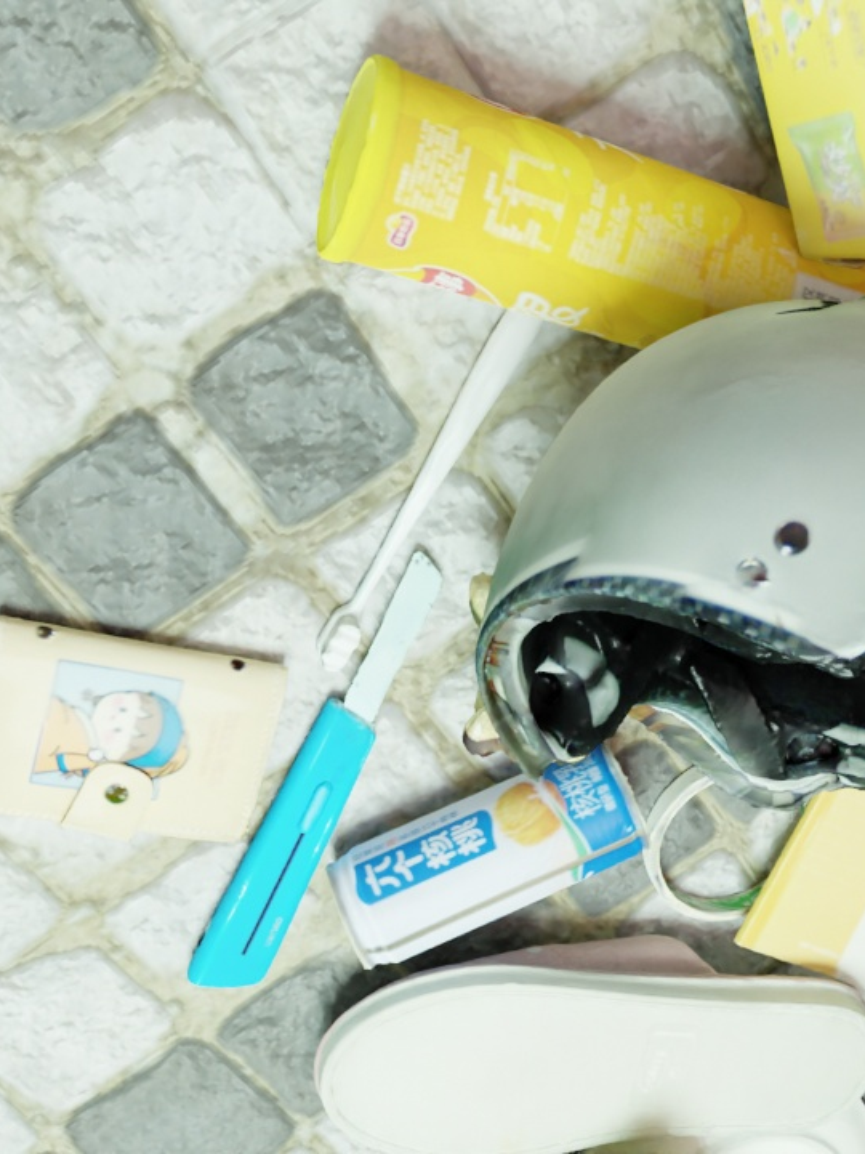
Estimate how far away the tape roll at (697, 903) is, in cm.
70.0
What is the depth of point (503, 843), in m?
0.617
